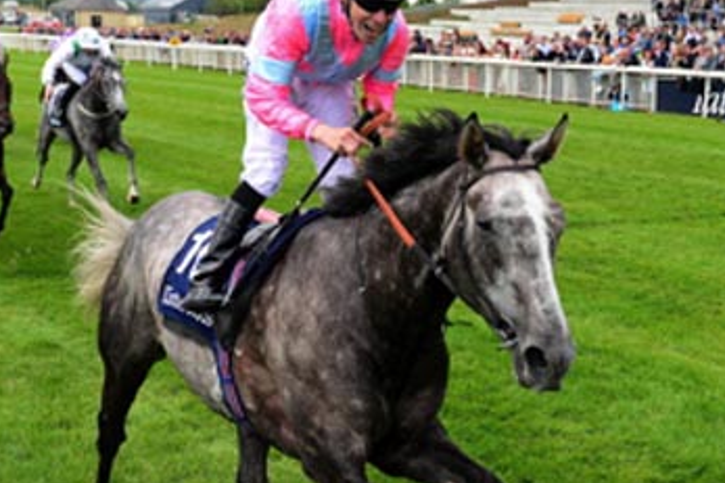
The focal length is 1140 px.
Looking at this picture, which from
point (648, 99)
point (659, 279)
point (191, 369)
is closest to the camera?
point (191, 369)

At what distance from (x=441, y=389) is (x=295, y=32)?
1297mm

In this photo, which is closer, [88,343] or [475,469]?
[475,469]

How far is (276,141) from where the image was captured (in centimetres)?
413

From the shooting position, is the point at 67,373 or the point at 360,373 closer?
the point at 360,373

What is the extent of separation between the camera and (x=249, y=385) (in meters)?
3.59

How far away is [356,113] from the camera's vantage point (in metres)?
4.27

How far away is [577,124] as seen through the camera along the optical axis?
780 inches

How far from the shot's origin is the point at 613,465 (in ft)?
16.8

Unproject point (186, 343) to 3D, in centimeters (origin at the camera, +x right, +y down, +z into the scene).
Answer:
(-63, 37, 411)

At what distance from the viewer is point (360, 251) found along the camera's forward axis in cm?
334

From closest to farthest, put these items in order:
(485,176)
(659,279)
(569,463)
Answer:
1. (485,176)
2. (569,463)
3. (659,279)

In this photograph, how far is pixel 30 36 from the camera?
48.3 meters

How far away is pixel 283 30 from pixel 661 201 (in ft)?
29.4

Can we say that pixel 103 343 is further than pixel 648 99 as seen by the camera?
No

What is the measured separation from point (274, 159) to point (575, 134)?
14512 mm

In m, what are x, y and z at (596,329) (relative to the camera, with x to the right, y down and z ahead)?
(1.53, 0.57, 7.37)

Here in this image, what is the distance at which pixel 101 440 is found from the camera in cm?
470

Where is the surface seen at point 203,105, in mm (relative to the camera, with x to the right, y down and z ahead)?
(-3143, -2686, 23197)

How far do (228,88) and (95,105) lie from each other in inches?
628

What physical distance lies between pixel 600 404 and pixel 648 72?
18014mm

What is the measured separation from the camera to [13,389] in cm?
628

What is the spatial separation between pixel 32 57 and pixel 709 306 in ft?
130
